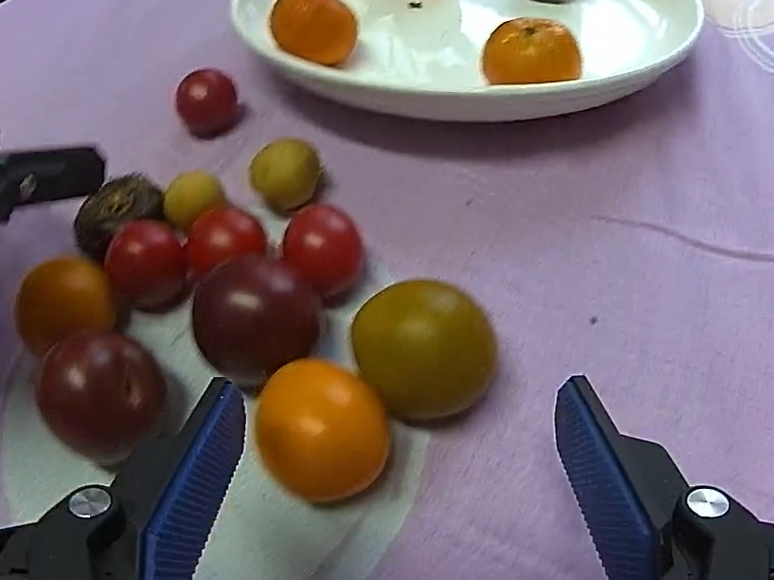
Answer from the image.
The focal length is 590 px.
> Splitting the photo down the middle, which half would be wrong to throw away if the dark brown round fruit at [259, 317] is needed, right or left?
left
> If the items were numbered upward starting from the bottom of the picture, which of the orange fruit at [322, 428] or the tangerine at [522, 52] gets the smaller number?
the orange fruit
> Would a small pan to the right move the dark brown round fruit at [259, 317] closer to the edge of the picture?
yes
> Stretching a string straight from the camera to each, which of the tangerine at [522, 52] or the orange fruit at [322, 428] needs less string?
the orange fruit
